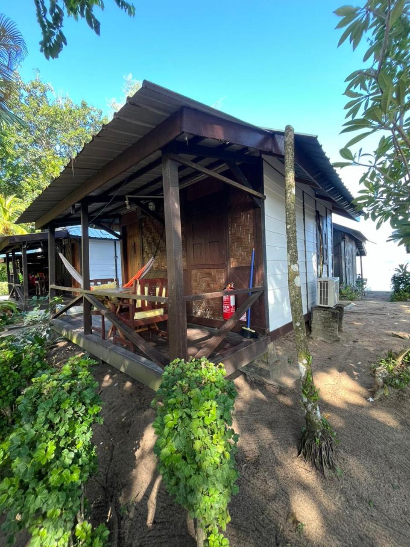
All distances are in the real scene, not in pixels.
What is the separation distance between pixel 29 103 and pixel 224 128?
643 inches

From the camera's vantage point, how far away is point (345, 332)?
505 centimetres

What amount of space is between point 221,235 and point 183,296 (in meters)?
1.92

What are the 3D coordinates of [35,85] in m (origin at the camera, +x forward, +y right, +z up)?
(12.70, -9.25, 10.25)

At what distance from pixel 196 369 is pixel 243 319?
206 centimetres

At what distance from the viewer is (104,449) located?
7.96ft

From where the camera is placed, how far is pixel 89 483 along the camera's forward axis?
2059mm

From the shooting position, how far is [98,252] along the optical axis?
9.80 metres

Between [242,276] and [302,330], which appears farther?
[242,276]

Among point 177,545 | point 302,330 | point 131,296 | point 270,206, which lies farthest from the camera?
point 270,206

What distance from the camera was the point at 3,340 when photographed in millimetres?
2826

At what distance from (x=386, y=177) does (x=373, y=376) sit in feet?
8.33

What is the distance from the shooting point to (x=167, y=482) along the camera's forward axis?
1.34m

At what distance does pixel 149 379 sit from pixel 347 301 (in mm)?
8934

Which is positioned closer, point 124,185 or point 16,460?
point 16,460

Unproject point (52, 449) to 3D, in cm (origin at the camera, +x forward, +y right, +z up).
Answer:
(124, -81, -94)

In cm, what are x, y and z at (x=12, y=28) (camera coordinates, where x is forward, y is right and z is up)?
(544, -450, 572)

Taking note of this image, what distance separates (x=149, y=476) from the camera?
2.08 meters

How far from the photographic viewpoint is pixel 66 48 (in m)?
2.25

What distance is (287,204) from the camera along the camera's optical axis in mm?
2381

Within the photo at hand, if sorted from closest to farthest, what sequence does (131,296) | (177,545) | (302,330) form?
(177,545) < (302,330) < (131,296)

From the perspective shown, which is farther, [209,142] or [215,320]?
[215,320]

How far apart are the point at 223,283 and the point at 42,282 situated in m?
10.7
